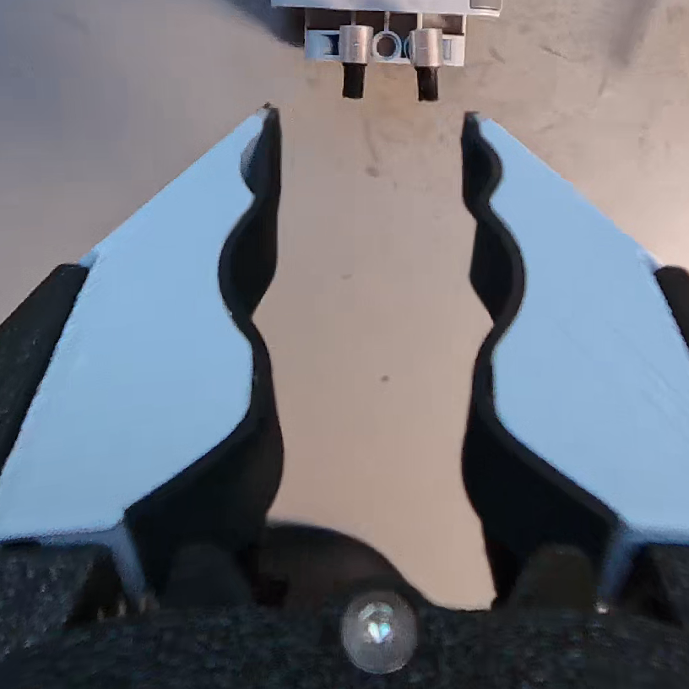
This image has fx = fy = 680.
What's the depth of the point at (146,587) in this frame, in cm? Leave out the unit.
7.4

For the log: distance between the pins at pixel (355,51) and the point at (319,241), in cm? Leave out the unit.
6.5

distance from camera to the pins at pixel (355,51), in cm? Leave out the unit.
14.5

What's the camera's distance to the point at (168,194), in cm? Leave out the unit.
10.9

Tell me the distance from the viewpoint to the point at (177,169). Give it in cm. Leave out the unit.
18.9

From where this photo was taken, how far away is the point at (319,241), in cm? Leave out the unit.
19.9

How much deeper does the point at (51,166) sit in the image than the point at (403,28), in cm? Leave out the unit.
3.8

